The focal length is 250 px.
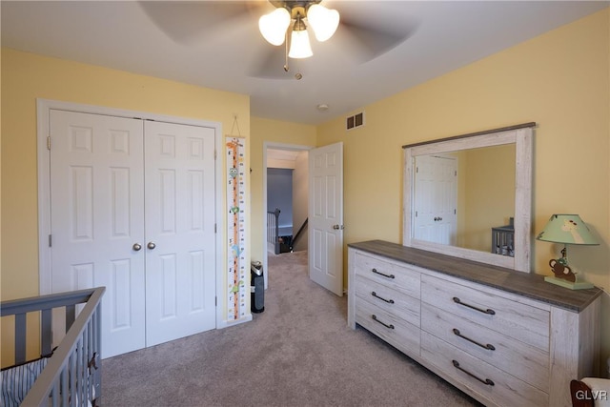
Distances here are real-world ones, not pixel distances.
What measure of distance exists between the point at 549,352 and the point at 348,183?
2407 mm

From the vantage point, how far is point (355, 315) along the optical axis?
8.16ft

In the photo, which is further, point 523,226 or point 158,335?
point 158,335

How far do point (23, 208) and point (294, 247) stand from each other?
5339mm

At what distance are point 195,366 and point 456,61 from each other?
3175 millimetres

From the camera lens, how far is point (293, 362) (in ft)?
6.63

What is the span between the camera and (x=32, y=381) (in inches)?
52.9

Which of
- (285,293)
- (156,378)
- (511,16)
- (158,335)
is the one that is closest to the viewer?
(511,16)

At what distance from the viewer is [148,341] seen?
7.29 ft

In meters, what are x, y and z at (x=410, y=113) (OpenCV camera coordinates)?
(1.05, -0.90, 2.49)

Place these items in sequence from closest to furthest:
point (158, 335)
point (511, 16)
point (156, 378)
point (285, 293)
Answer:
point (511, 16), point (156, 378), point (158, 335), point (285, 293)

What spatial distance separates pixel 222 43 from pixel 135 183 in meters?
1.37

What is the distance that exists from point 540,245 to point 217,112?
2843 mm

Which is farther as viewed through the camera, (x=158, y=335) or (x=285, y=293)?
(x=285, y=293)

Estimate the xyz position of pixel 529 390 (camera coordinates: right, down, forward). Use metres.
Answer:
(1.22, 1.02, 1.35)

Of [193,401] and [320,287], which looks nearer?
[193,401]

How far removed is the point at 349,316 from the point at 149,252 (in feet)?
6.59

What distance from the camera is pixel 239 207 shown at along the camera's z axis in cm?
261

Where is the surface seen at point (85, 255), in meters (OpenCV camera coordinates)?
(-1.77, 0.42, 2.00)

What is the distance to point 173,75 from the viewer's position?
7.16 feet

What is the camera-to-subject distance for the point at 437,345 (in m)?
1.79

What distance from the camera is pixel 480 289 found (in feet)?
5.07

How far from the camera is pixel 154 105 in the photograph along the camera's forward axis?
87.4 inches
